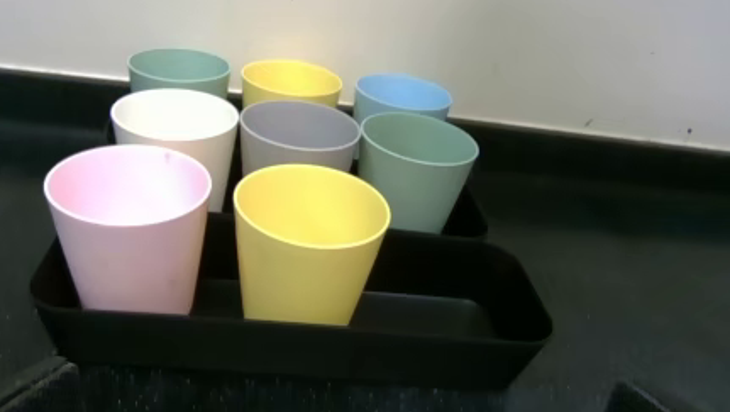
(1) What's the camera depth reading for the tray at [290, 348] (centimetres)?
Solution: roughly 26.7 centimeters
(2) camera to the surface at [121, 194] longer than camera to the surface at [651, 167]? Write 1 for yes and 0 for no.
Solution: 0
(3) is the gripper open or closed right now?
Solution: it looks open
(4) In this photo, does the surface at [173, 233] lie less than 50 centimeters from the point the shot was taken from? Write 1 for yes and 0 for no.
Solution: 1
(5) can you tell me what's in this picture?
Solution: several pastel cups in pink, yellow, white, grey, green and blue are lined up in rows with black trays on a dark surface by a pale wall.
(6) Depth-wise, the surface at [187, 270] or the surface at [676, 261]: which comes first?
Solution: the surface at [187, 270]
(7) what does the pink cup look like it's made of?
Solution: it looks like it's made of plastic.
